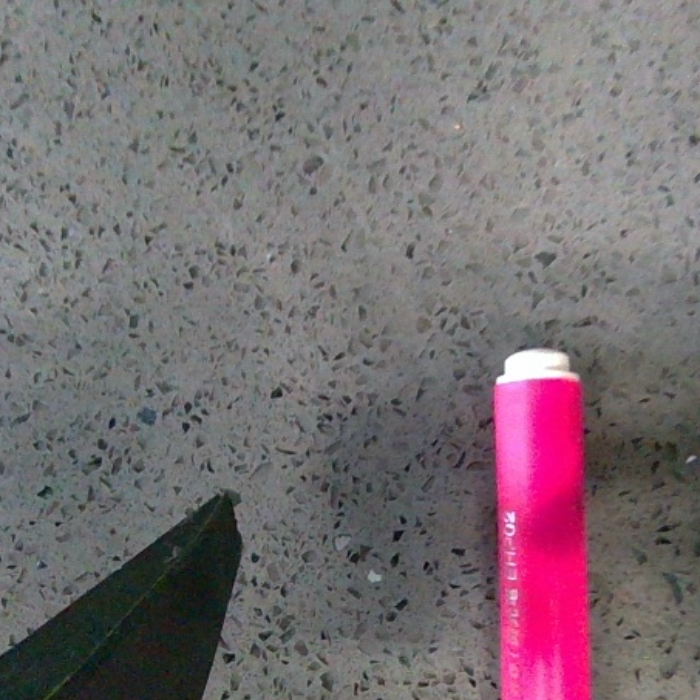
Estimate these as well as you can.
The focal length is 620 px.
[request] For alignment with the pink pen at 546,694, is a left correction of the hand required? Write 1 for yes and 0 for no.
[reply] 0
